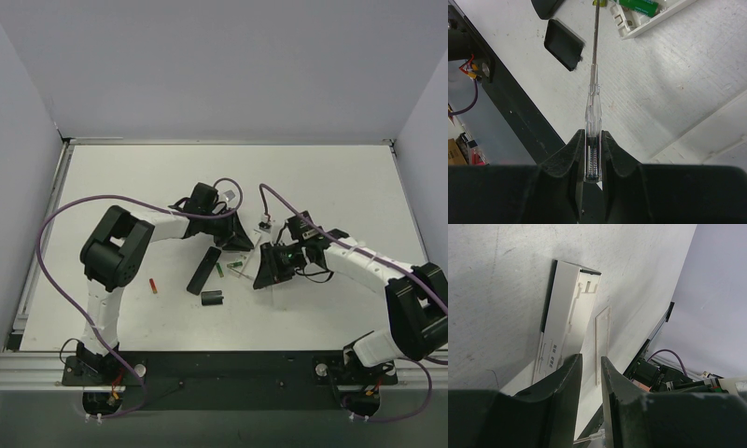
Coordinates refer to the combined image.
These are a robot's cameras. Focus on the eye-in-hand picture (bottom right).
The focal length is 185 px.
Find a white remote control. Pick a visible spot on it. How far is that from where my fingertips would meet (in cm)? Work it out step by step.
Where the fingertips would meet: at (590, 359), depth ≈ 14.9 cm
White remote control: at (567, 324), depth ≈ 12.3 cm
Ahead = object depth - fingertip depth = 12.3 - 14.9 = -2.6 cm
Right of the fingertips ≈ -1.4 cm
Down from the fingertips ≈ -2.6 cm
Total distance = √(ahead² + right² + down²) = √((-2.6)² + (-1.4)² + (-2.6)²) = 3.9 cm
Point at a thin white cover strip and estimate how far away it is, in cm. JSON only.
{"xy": [603, 343], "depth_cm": 25.2}
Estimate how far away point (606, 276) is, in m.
0.18
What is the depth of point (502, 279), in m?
0.09
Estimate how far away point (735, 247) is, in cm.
47.4
